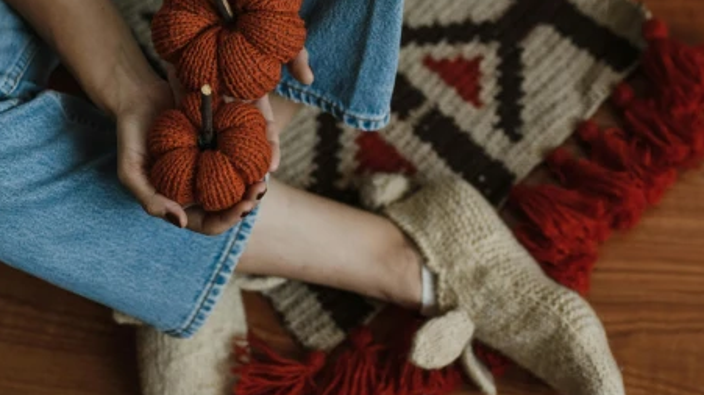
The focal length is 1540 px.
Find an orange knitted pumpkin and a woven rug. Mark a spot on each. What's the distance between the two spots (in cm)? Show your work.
Orange knitted pumpkin: pixel (230, 24), depth ≈ 111.4 cm
Woven rug: pixel (484, 125), depth ≈ 151.4 cm
Difference across the image ≈ 25.1 cm
Depth difference = 151.4 − 111.4 = 40.0 cm
Total distance = √(difference across the image² + depth difference²) = √(25.1² + 40.0²) = 47.2 cm
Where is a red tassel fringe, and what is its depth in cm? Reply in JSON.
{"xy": [540, 230], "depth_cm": 144.8}
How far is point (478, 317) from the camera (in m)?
1.39
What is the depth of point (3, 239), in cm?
125.0
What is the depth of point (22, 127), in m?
1.24
